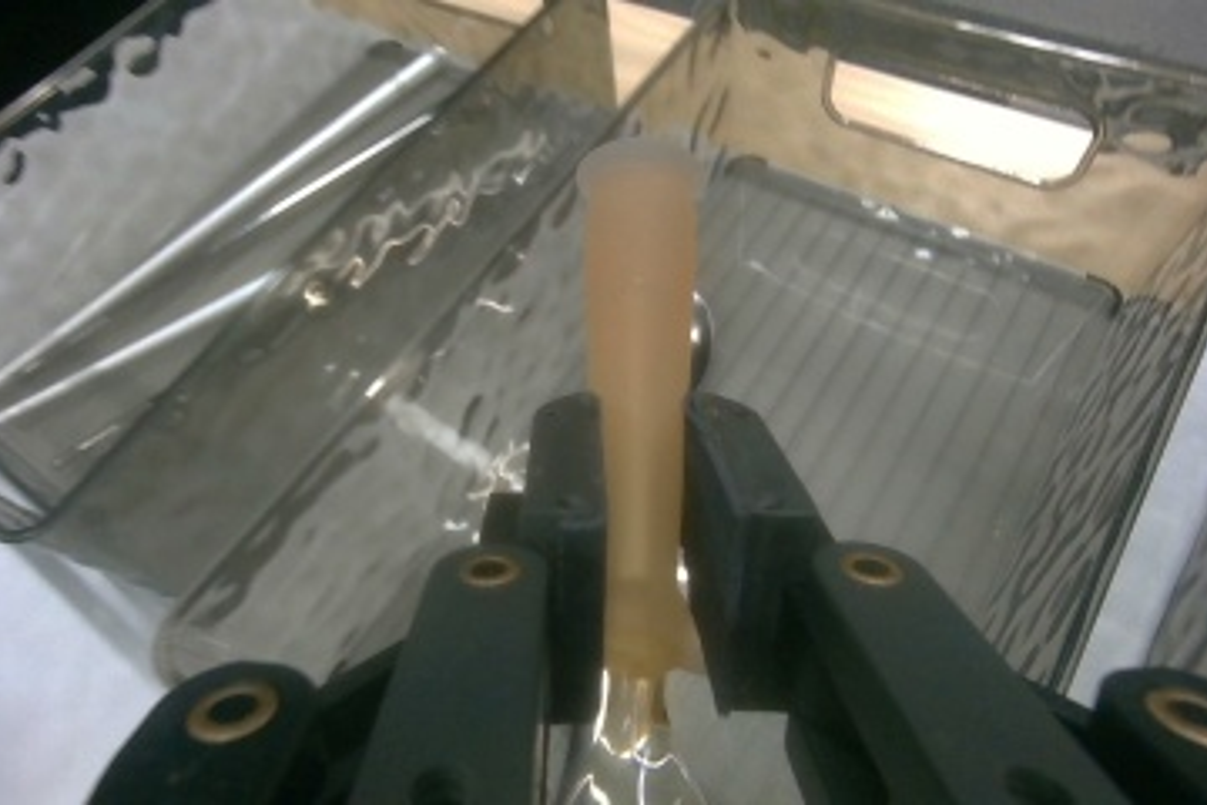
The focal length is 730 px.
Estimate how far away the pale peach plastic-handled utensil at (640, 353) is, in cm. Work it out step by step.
Real size ≈ 7.0 cm
Edge pixels: (640, 139), (640, 679)
Size in pixels = 679 − 139 = 540 px
Depth = focal length × real size ÷ size in pixels = 730 × 7.0 ÷ 540 = 9.5 cm
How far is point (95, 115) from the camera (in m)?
0.281
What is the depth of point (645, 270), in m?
0.091
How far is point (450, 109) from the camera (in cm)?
22.7
